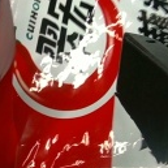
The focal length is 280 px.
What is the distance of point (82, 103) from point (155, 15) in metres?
0.072

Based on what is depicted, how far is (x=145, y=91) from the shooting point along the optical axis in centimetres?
9.6

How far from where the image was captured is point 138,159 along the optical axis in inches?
5.17

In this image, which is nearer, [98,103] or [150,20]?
[98,103]

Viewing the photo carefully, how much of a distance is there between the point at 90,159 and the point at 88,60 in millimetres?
46

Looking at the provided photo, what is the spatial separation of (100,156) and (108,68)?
0.043m

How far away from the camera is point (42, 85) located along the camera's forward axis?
123 mm

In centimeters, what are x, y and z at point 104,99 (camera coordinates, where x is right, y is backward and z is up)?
(0.9, -13.6, -0.7)

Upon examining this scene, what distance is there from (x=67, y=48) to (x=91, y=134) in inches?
1.62

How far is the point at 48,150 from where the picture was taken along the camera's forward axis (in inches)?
4.62

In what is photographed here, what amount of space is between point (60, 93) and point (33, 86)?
0.013 m

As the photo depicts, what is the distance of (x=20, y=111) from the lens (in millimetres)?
114

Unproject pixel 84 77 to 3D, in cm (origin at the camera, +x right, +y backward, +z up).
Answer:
(-0.1, -13.6, 0.3)

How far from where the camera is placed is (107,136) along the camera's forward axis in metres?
0.131

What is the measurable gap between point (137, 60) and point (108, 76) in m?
0.042

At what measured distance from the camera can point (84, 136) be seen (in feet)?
0.415

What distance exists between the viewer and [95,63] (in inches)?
5.56

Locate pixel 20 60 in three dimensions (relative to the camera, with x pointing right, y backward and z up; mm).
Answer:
(-28, -119, 10)

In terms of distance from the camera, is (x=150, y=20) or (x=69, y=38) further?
(x=150, y=20)

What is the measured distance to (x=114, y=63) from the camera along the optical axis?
0.145 meters
